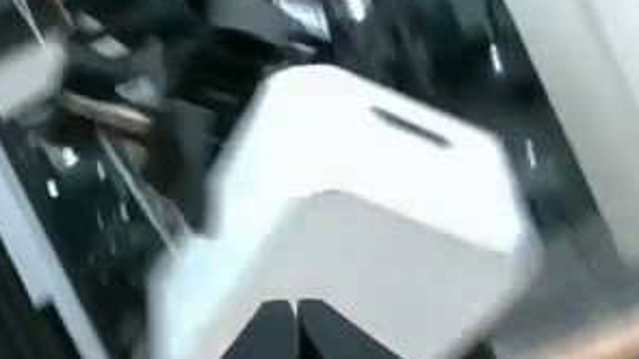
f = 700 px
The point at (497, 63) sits 362.4 cm from the camera.
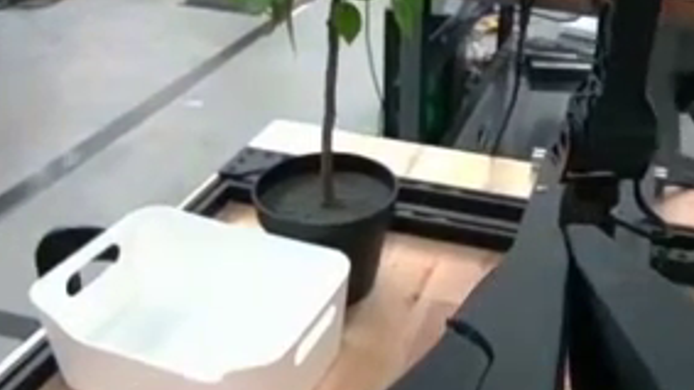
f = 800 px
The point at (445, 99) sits 240.3 cm from the camera.
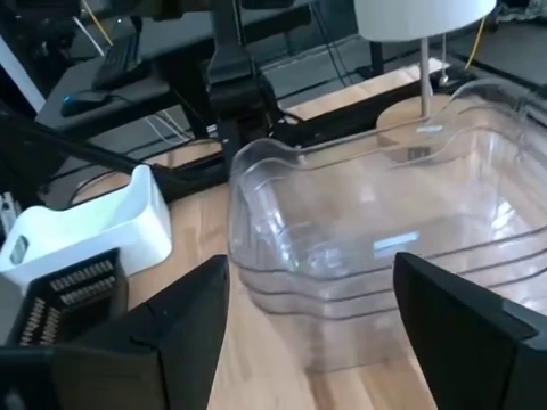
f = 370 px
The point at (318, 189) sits 53.0 cm from the camera.
